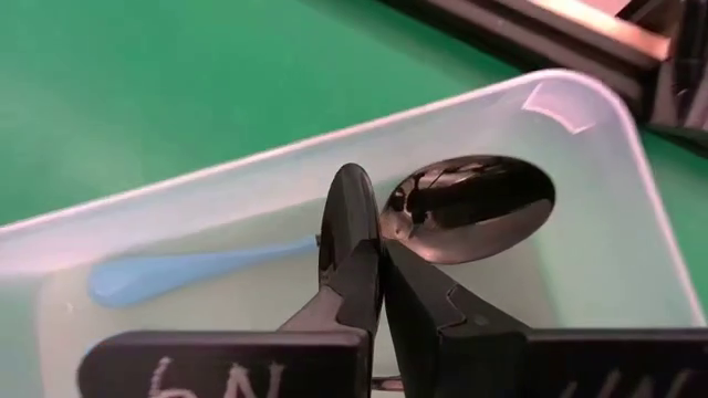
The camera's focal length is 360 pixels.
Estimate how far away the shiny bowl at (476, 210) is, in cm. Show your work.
Physical size ≈ 3.8 cm
Opposite edges: (457, 157), (477, 259)
Size in pixels = √((477 − 457)² + (259 − 157)²) = 104 px
Depth = focal length × physical size ÷ size in pixels = 360 × 3.8 ÷ 104 = 13.2 cm
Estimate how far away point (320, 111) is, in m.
0.18
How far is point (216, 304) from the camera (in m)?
0.17
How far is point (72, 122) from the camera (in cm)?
19.4
